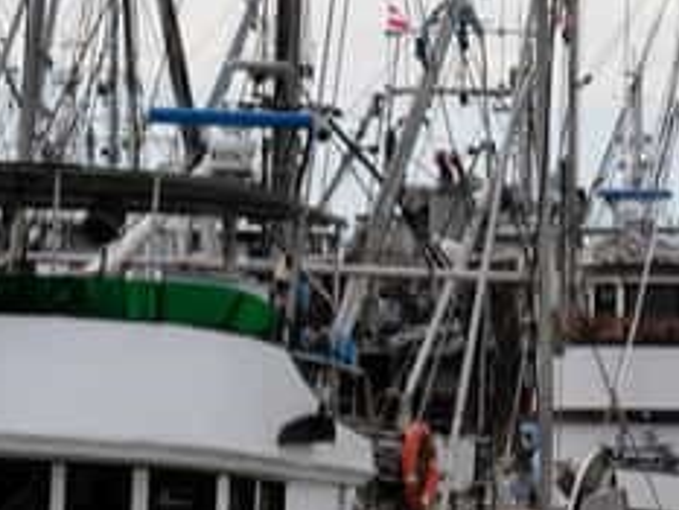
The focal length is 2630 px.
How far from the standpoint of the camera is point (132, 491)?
15403 millimetres

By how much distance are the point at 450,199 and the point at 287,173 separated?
5.33 m

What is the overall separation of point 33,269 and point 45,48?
21263 millimetres

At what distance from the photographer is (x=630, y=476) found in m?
26.6

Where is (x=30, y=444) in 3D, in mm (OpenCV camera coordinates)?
(-1745, 1076, 15112)

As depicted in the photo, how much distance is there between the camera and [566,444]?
2921cm

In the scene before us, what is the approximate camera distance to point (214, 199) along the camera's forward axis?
16.5 meters

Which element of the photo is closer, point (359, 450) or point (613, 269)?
point (359, 450)

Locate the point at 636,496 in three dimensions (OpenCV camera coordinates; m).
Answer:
(3.06, 2.50, 26.94)

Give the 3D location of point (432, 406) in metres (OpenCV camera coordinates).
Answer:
(0.98, 1.60, 27.73)

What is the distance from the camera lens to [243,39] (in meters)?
26.2

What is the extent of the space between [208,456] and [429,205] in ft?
35.1

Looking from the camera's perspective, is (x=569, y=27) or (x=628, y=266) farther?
(x=628, y=266)

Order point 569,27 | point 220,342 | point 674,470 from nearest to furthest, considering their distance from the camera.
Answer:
point 220,342 < point 569,27 < point 674,470

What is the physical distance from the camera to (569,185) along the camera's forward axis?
1989cm

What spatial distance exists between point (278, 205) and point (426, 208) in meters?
7.78

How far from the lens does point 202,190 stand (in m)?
16.3

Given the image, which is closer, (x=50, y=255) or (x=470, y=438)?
(x=50, y=255)

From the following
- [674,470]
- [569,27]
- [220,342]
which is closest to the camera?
[220,342]

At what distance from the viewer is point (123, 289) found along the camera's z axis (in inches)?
595

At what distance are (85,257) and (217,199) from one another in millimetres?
1591

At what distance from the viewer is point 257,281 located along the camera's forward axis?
18380 millimetres

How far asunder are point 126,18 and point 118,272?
832 inches
